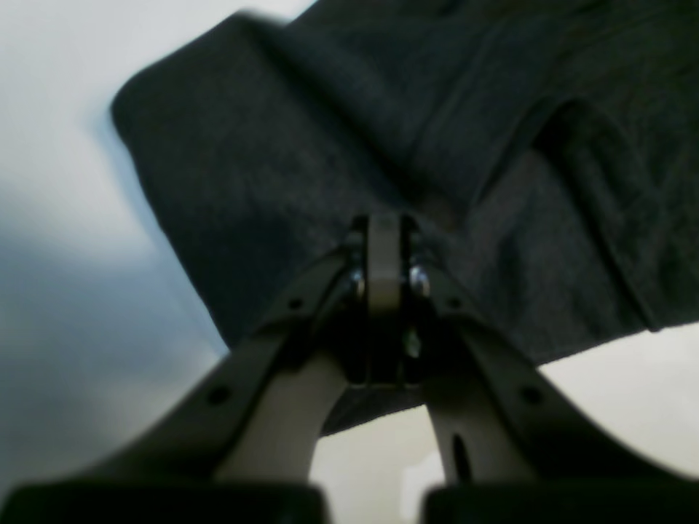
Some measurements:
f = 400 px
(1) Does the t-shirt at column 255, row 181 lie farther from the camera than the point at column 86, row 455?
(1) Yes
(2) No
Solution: (2) No
